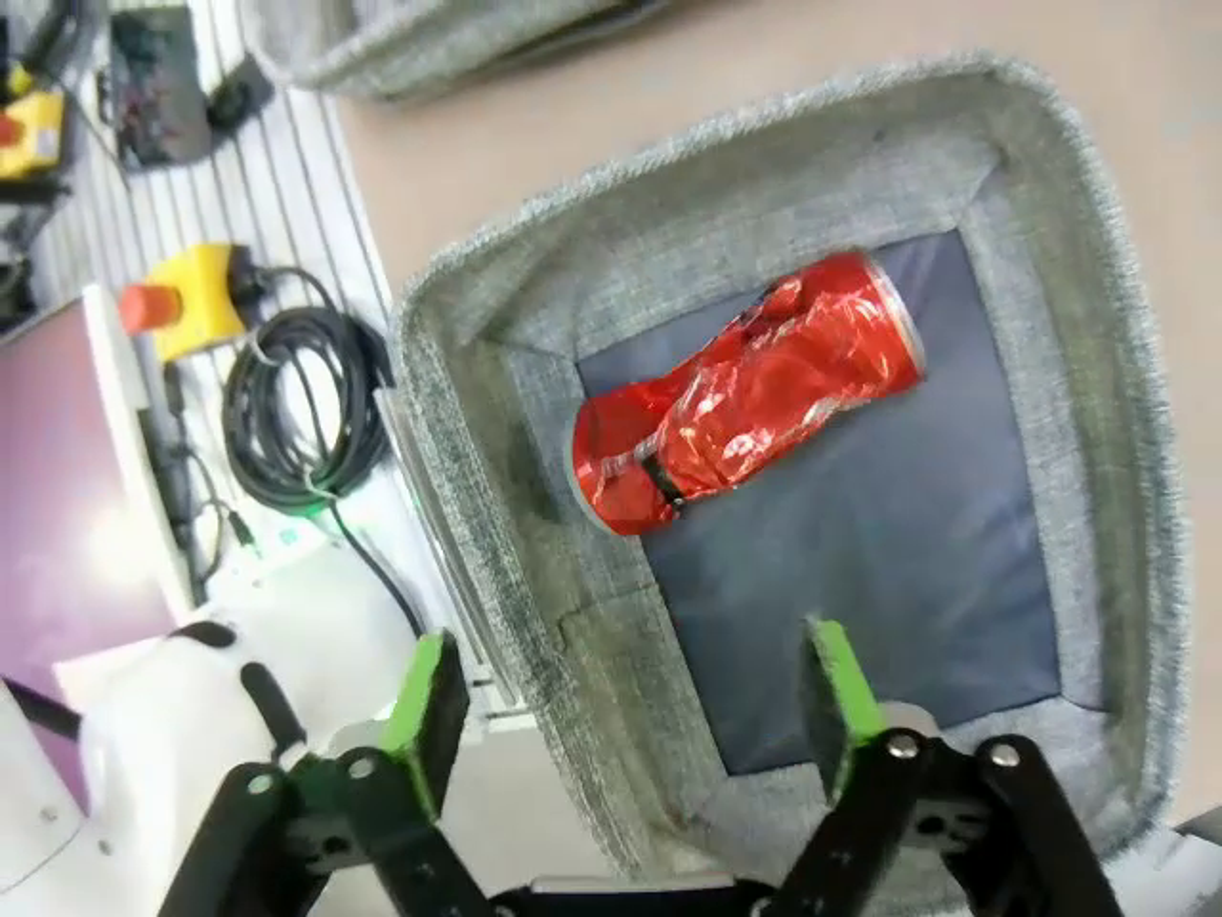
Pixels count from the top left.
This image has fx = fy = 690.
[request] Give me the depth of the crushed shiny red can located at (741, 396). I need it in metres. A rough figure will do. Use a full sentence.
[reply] The crushed shiny red can located at (741, 396) sits 0.23 metres from the camera.
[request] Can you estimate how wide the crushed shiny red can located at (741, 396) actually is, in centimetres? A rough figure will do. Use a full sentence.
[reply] The real-world width of the crushed shiny red can located at (741, 396) is close to 5 centimetres.
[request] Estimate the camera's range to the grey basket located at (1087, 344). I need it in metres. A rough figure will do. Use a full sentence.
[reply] Looking through the camera, the grey basket located at (1087, 344) is about 0.20 metres away.
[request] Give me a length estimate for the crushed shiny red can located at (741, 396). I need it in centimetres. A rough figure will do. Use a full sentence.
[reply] The real-world length of the crushed shiny red can located at (741, 396) comes to approximately 13 centimetres.
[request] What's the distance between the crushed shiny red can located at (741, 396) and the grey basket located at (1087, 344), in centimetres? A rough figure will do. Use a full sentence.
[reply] distance from the crushed shiny red can located at (741, 396) to the grey basket located at (1087, 344) is roughly 13 centimetres
